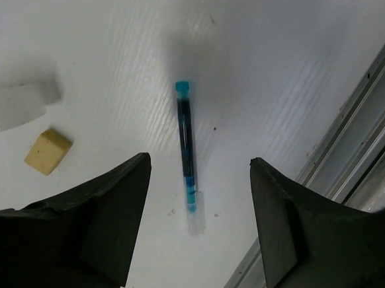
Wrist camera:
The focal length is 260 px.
Q: From the jaws, how far left or right is the thin blue pen @ (186, 137)?
A: Something like 1.1 cm to the left.
Q: Is 24 cm more than the distance from the fingertips to the tan eraser @ (47, 150)? Answer yes or no.
A: yes
Q: How far ahead along the tool axis is the thin blue pen @ (186, 137) from the TCP?
A: Approx. 4.0 cm.
